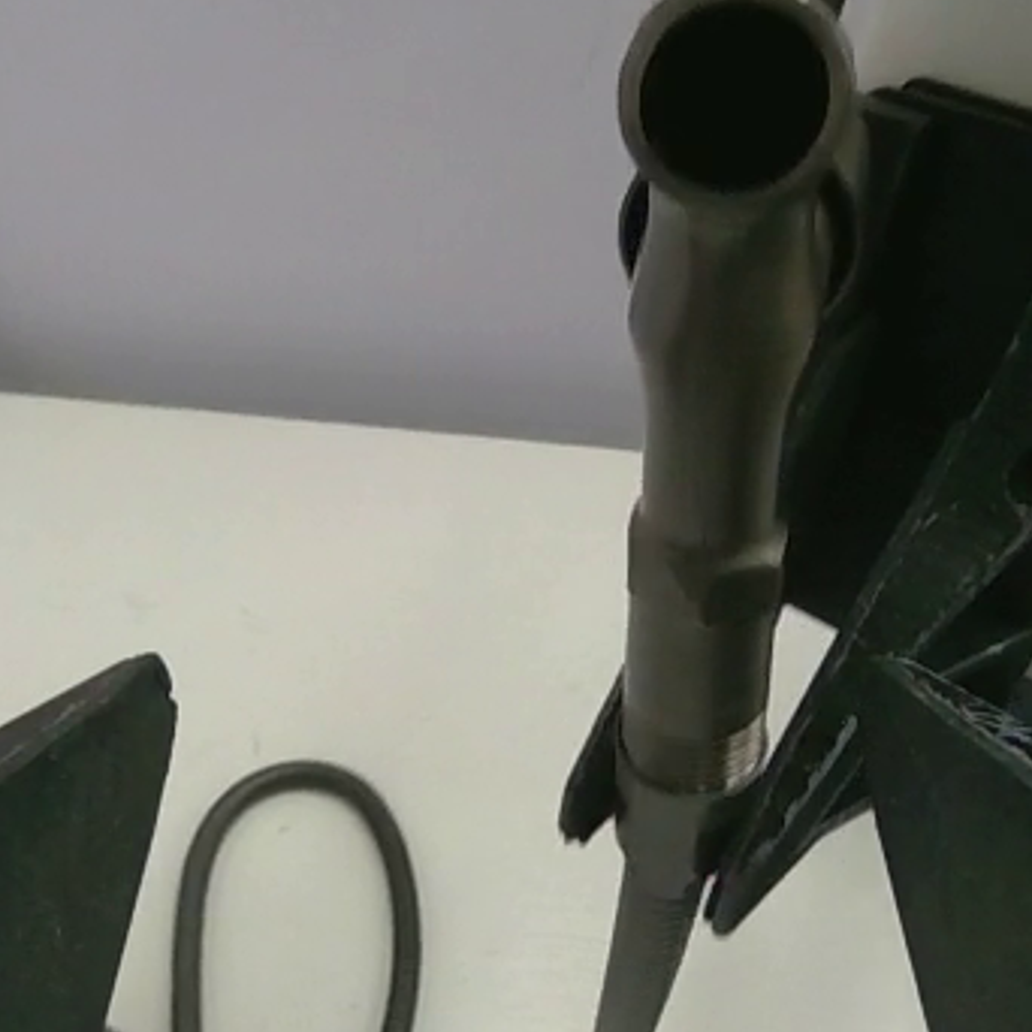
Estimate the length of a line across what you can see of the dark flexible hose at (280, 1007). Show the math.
True size ≈ 10.5 cm
Opposite edges: (173, 1007), (414, 1007)
Size in pixels = 414 − 173 = 241 px
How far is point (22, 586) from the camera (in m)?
0.714
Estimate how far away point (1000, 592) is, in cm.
19.1
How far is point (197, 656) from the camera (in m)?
0.676
